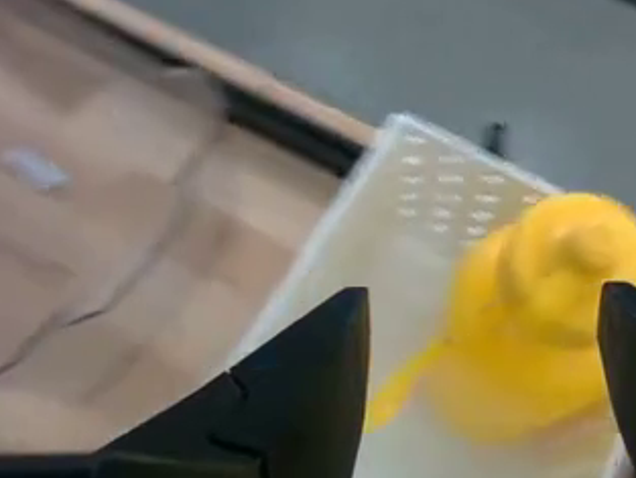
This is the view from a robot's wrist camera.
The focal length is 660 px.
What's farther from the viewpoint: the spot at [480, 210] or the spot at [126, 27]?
That would be the spot at [126, 27].
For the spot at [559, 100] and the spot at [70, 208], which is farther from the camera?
The spot at [559, 100] is the farther one.
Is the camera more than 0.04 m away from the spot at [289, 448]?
Yes
